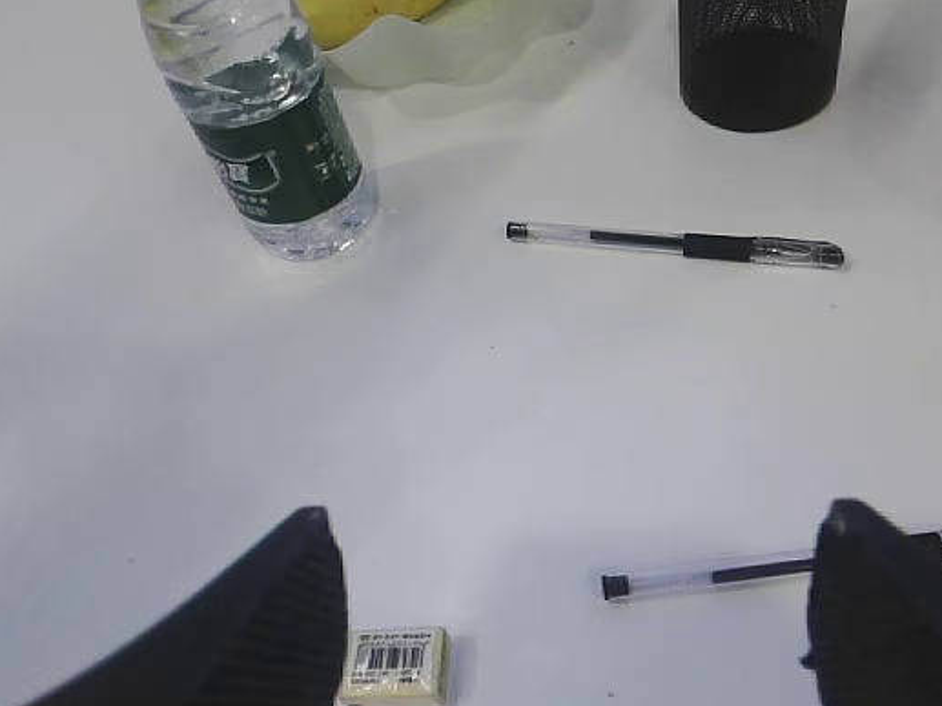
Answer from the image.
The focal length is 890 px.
What planar nudge makes the fingers point straight at the eraser at (394, 661) (centimeters)? Digits only. Count left and down as positive.

[5.4, 13.8]

Distance of the eraser at (394, 661) from the lens (centimeters)? Digits only.

28.6

